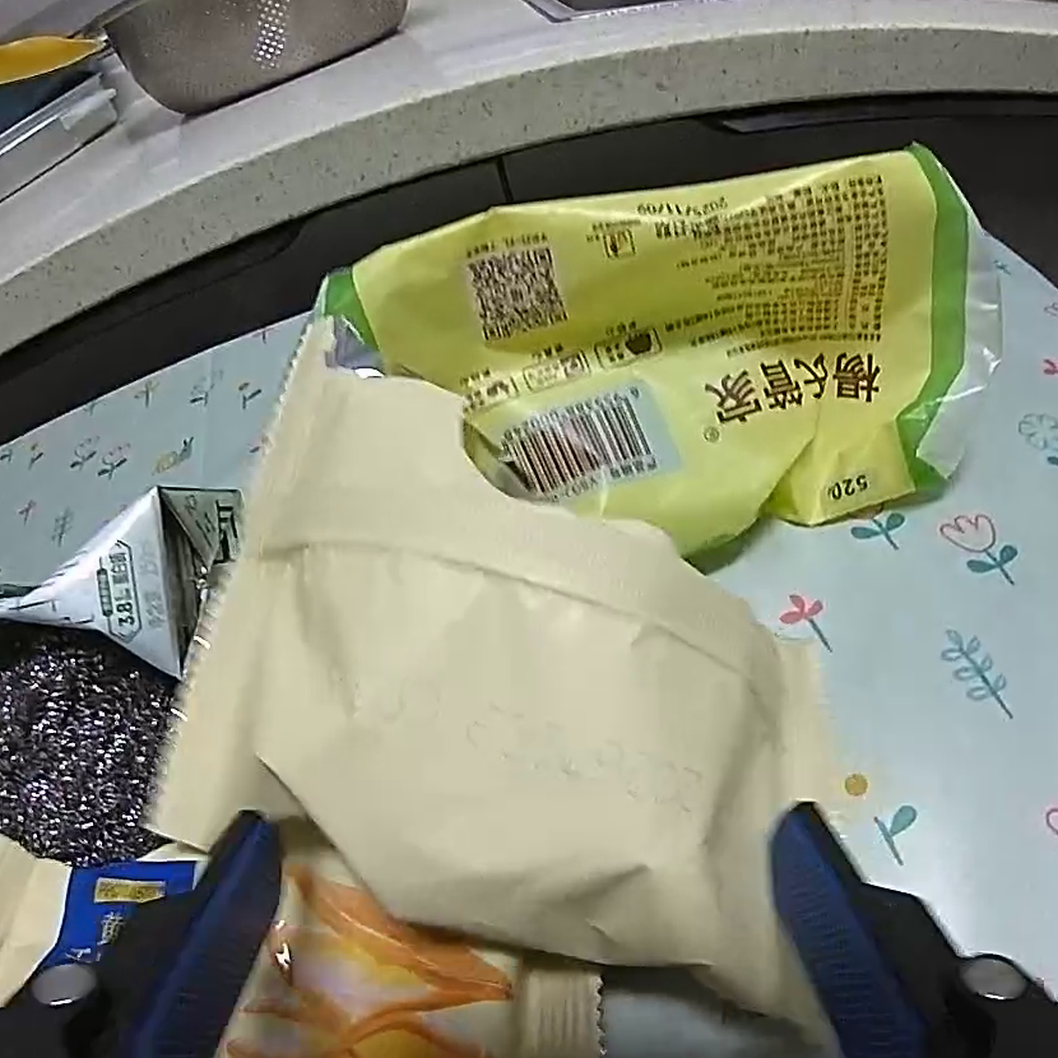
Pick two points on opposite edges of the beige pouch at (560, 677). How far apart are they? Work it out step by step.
Real span ≈ 6.3 cm
Edges: (471, 935), (615, 522)
Span in the image = √((615 − 471)² + (935 − 522)²) = 437 px
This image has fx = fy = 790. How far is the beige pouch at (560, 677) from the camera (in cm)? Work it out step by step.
Distance from the camera = focal length × real span / span in the image = 790 × 6.3 / 437 = 11.4 cm
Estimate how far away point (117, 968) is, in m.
0.074
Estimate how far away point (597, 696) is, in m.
0.105
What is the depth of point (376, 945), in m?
0.123
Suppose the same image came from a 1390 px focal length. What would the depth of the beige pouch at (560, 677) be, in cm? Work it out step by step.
Distance from the camera = focal length × real span / span in the image = 1390 × 6.3 / 437 = 20.0 cm
